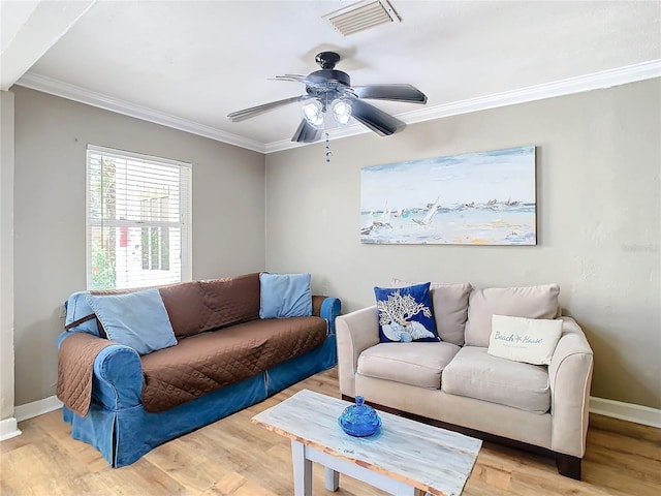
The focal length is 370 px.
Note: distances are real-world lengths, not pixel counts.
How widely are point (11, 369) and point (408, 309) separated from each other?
2780 millimetres

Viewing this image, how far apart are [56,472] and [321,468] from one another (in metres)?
1.45

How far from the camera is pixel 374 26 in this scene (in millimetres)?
1989

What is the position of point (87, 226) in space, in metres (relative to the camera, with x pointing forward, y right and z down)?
(3.01, -1.97, -0.17)

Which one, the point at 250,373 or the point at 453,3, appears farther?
the point at 250,373

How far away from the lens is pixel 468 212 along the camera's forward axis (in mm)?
3223

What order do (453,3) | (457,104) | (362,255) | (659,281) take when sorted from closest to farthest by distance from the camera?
(453,3), (659,281), (457,104), (362,255)

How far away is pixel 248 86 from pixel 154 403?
2.28m

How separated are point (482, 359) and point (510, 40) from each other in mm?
1958

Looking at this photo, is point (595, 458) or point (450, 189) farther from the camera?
point (450, 189)

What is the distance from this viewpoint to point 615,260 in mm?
2674

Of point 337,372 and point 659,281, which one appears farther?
point 337,372

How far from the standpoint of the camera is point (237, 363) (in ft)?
8.91

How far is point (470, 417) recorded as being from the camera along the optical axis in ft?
7.41

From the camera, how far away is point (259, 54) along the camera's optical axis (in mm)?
2326

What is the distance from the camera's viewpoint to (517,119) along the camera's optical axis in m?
3.03

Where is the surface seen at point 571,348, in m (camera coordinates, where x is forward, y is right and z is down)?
(2.01, 1.30, 0.54)

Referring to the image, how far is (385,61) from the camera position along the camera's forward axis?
96.2 inches

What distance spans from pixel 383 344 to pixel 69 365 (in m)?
2.10

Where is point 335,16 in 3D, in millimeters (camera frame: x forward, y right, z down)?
(1880, 23, -1171)

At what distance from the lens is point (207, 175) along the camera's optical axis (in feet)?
12.9

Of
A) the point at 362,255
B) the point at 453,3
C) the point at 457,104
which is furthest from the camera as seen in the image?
the point at 362,255

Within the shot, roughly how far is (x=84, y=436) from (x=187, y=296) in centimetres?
122
